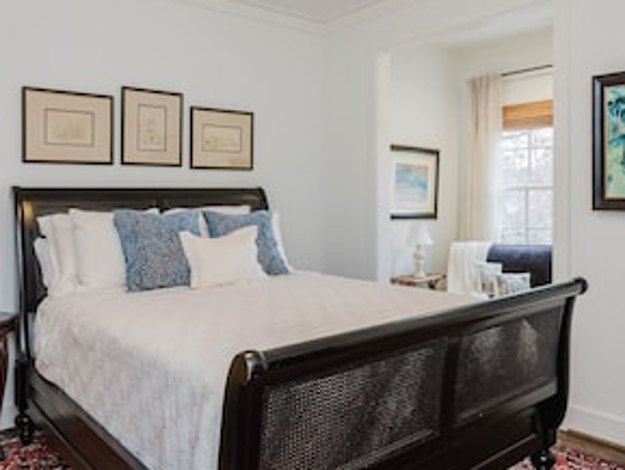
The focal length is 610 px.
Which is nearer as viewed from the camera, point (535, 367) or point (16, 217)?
point (535, 367)

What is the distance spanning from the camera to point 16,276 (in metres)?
3.54

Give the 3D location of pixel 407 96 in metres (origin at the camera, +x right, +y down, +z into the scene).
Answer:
(0.92, -1.33, 5.72)

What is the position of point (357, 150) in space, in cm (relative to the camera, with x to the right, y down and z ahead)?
(36, -66, 470)

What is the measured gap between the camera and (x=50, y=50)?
3.65 meters

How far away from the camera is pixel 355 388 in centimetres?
185

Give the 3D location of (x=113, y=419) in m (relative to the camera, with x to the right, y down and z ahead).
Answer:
(-0.73, 0.67, 2.32)

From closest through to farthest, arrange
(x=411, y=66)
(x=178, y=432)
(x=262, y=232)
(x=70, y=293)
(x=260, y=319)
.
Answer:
(x=178, y=432), (x=260, y=319), (x=70, y=293), (x=262, y=232), (x=411, y=66)

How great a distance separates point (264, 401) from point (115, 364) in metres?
0.97

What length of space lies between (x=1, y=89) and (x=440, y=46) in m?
4.06

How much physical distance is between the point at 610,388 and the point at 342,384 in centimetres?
202

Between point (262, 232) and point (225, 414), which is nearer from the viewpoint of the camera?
point (225, 414)

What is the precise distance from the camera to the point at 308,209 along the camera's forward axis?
4949 mm

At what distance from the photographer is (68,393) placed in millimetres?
2779

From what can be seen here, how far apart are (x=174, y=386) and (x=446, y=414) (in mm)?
950

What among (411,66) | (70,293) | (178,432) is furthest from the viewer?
(411,66)

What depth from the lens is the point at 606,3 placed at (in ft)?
10.1

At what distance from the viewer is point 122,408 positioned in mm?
2254

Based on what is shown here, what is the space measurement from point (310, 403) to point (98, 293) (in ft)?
5.93

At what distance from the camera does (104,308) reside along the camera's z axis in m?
2.80

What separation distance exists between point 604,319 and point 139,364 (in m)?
2.36

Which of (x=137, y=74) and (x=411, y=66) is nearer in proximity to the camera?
(x=137, y=74)

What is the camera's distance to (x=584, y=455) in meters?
3.04
